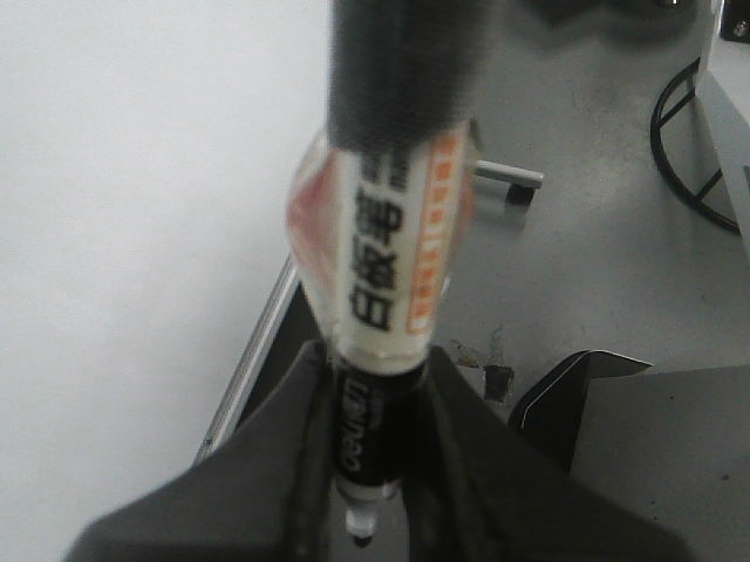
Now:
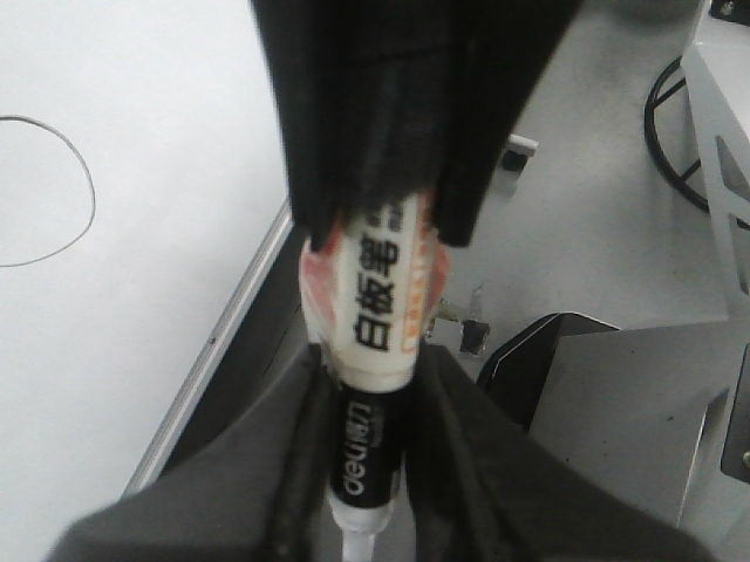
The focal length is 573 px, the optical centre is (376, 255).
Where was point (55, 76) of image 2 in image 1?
[9, 172]
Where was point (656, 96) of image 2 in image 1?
[660, 115]
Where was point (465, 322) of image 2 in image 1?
[487, 367]
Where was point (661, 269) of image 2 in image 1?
[688, 294]
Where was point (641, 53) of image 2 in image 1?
[640, 74]
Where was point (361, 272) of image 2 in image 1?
moved
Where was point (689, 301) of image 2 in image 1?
[722, 326]
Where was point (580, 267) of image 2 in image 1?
[602, 299]
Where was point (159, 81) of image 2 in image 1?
[128, 163]
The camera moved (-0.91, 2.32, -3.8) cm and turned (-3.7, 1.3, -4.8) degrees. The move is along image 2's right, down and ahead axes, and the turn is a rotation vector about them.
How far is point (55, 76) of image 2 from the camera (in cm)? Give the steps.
Match in image 1: (9, 172)
Lens distortion: small
With the camera's turn undone = (9, 172) rotated by (3.7, -1.3, 4.8) degrees = (-5, 100)
Shift in x = -5 - 55 = -60 px
Pixels from centre = -5 - 376 = -381 px
Depth = (focal length × move right - pixels from centre × move ahead) / shift = (573 × (-0.91) - (-381) × (-3.8)) / (-60) = (-521.43 - 1447.8) / (-60) = -1969.23 / (-60) = 32.8 cm
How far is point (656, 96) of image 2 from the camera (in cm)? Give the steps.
Match in image 1: (660, 115)
Lens distortion: small
With the camera's turn undone = (660, 115) rotated by (3.7, -1.3, 4.8) degrees = (661, 101)
Shift in x = 661 - 656 = 5 px, too small to triangulate
Depth by eye ≈ 130.8 cm
